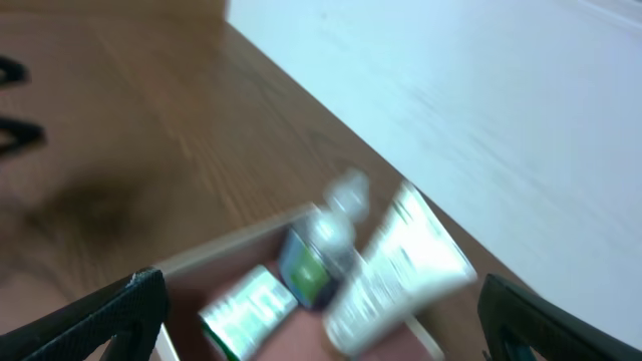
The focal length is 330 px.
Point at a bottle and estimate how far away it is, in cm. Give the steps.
Location: (317, 257)
Edge pixels: (303, 219), (356, 255)
Span in pixels = sqrt((356 - 303)**2 + (255 - 219)**2) = 64 px
Actual span ~ 6.8 cm
Distance = focal length * actual span / span in pixels = 330 * 6.8 / 64 = 35.1 cm
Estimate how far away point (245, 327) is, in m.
0.316
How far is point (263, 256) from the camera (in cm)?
37.9
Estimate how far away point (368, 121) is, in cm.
66.8
